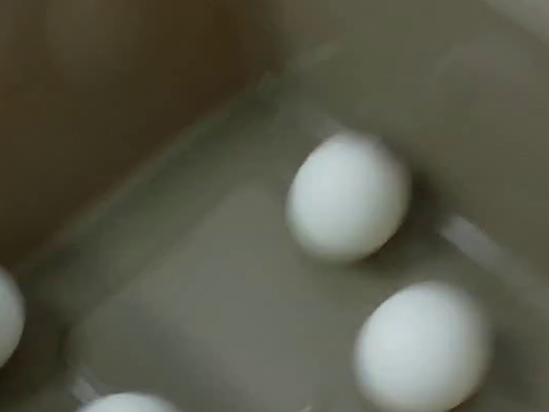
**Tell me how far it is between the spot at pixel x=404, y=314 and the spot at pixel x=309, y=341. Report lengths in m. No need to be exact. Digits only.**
0.05

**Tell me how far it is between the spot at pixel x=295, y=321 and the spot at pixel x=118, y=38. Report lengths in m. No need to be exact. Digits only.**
0.13

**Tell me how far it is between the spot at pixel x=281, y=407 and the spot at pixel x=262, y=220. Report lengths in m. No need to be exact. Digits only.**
0.08

